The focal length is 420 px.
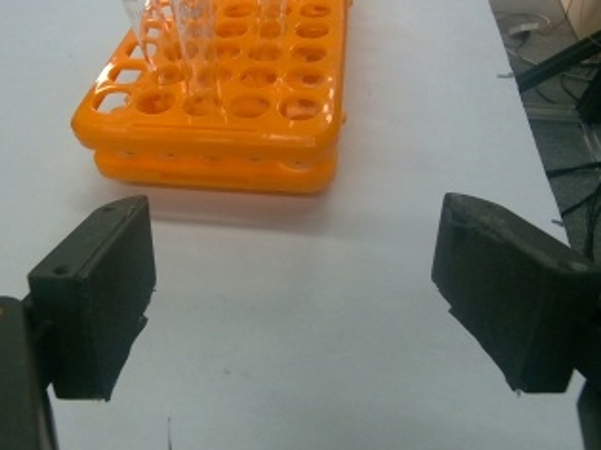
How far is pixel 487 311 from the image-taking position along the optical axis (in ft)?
0.28

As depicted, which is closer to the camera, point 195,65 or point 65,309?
point 65,309

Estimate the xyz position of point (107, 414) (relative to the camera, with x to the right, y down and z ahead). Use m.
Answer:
(-0.073, 0.072, 0.150)

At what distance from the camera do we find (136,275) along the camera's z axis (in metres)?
0.09

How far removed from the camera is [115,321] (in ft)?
0.25

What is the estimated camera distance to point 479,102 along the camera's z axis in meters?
0.27

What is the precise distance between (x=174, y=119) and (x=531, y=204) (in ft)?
0.58

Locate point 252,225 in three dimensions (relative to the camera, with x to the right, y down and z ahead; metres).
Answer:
(-0.024, 0.000, 0.205)

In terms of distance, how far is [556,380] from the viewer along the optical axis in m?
0.08

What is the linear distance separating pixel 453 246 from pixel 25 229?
0.678 feet

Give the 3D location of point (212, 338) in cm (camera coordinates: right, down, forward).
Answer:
(-3.7, 4.7, 17.0)

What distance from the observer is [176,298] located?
18.0 cm

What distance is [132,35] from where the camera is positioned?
0.742 ft

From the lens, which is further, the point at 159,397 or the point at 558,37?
the point at 558,37

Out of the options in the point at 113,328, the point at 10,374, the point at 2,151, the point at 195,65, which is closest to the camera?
the point at 10,374

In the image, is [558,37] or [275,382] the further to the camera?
[558,37]

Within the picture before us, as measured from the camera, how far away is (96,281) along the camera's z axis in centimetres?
6.9

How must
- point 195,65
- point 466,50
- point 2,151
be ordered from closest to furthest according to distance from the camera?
point 195,65, point 2,151, point 466,50

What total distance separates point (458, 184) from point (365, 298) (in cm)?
8.7

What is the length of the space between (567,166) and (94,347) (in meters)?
1.37

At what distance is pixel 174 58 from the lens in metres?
0.21

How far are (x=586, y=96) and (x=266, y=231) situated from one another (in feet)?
4.70

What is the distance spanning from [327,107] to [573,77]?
156.7 cm
